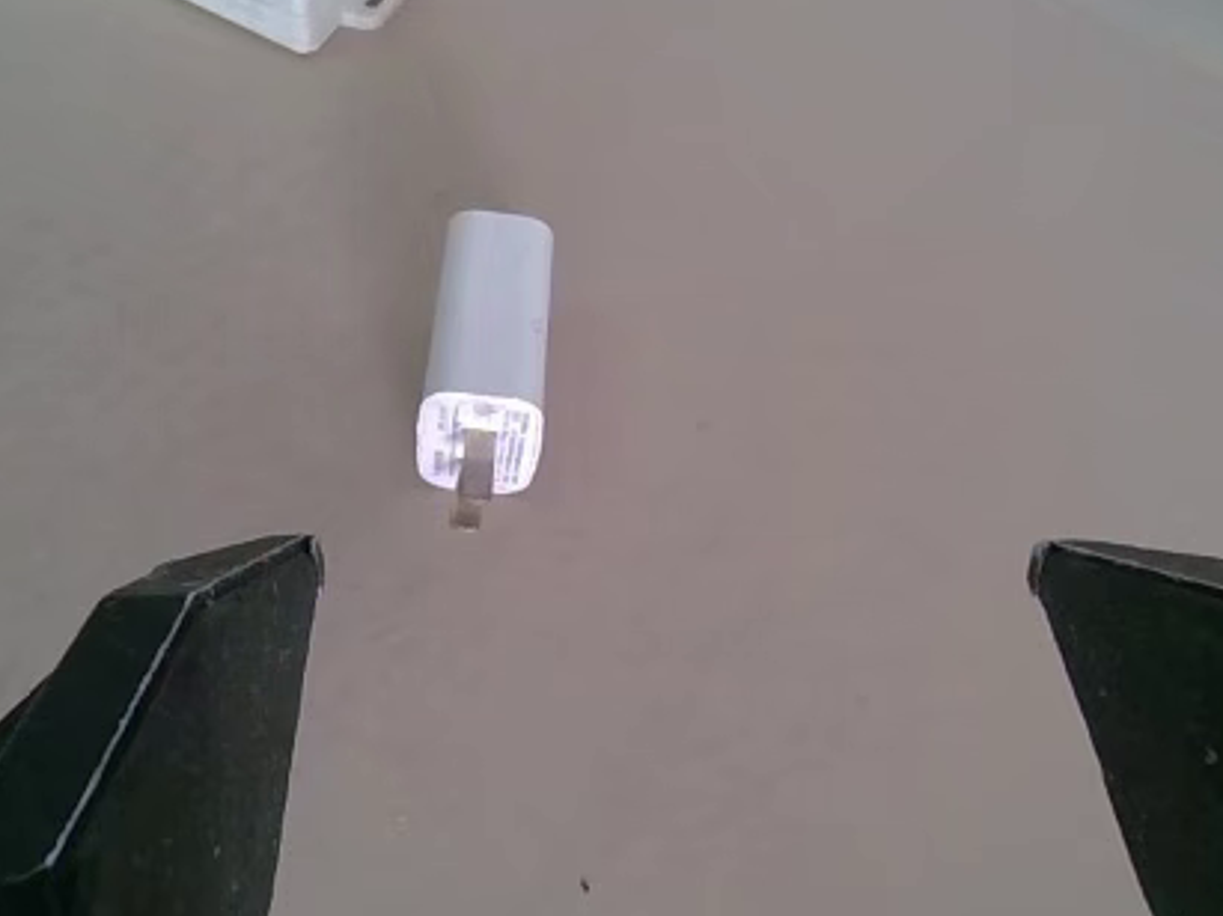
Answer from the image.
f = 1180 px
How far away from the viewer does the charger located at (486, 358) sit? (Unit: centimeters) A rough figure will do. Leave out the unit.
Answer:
24
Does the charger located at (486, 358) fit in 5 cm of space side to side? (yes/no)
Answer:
yes
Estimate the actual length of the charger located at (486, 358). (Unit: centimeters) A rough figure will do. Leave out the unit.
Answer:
7
